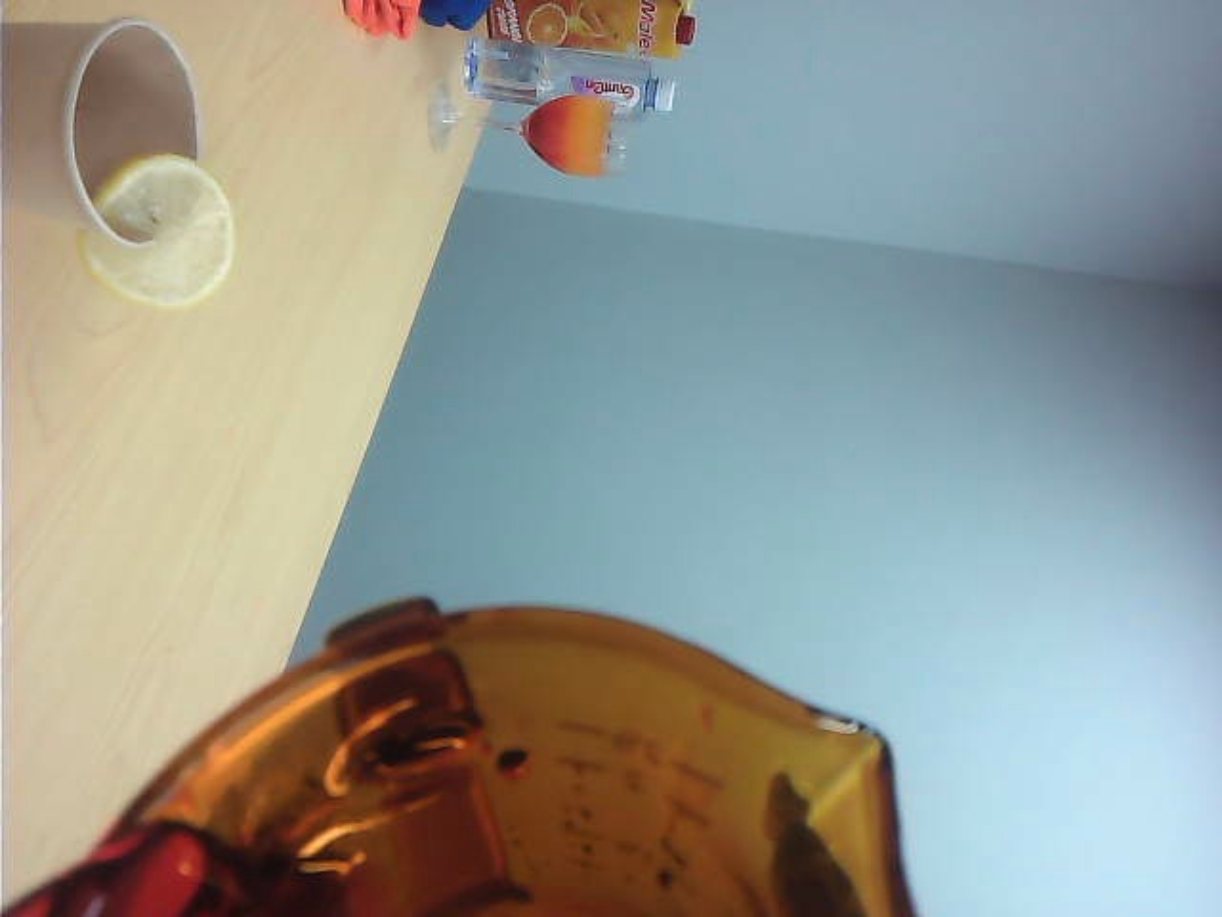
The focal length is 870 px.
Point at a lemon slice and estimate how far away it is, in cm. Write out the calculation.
Pixel: (159, 199)
Endpoints: (158, 155), (158, 304)
Span in pixels = 304 - 155 = 149 px
Actual span ≈ 5.4 cm
Depth = focal length × actual span / span in pixels = 870 × 5.4 / 149 = 31.5 cm
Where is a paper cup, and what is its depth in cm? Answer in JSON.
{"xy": [100, 94], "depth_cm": 32.2}
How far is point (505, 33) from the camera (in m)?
1.000
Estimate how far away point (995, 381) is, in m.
2.198
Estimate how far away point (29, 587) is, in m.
0.412
